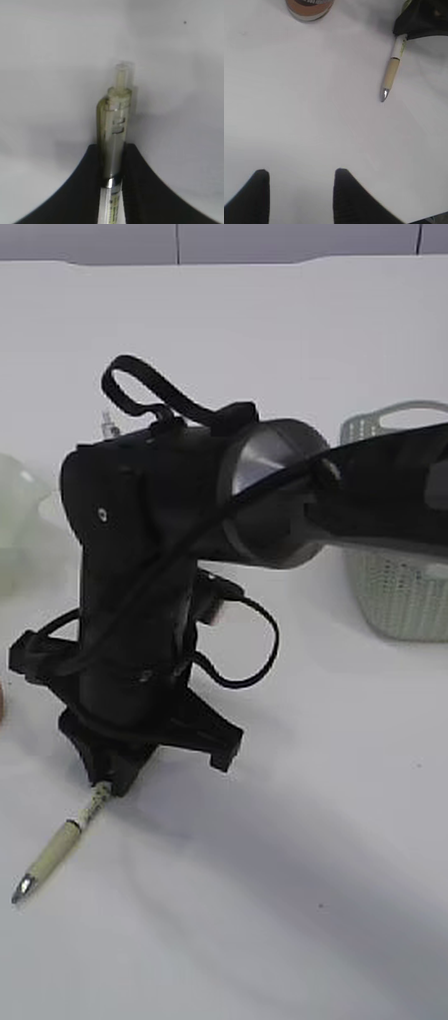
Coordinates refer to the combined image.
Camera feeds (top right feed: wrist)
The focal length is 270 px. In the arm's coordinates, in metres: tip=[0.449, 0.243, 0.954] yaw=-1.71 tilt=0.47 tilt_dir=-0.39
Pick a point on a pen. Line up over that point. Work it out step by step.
Pen: pixel (392, 69)
Going straight down, the gripper lands at: (278, 159)
Error right in the picture ≈ 0.133 m
Error up in the picture ≈ 0.109 m
Picture right, in the arm's axes = (cos(yaw), sin(yaw)) = (cos(-1.71), sin(-1.71)) = (-0.139, -0.990)
Picture up, in the arm's axes = (-sin(yaw), cos(yaw)) = (0.990, -0.139)
Move = error right × picture right + error up × picture up = 0.133 × (-0.139, -0.990) + 0.109 × (0.990, -0.139) = (0.089, -0.147) m
Target = tip + move = (0.449, 0.243) + (0.089, -0.147) = (0.538, 0.096) m
Distance to move = √(0.089² + (-0.147)²) = 0.172 m
Lined up already (within 0.02 m)? 0.172 ≥ 0.02, so no
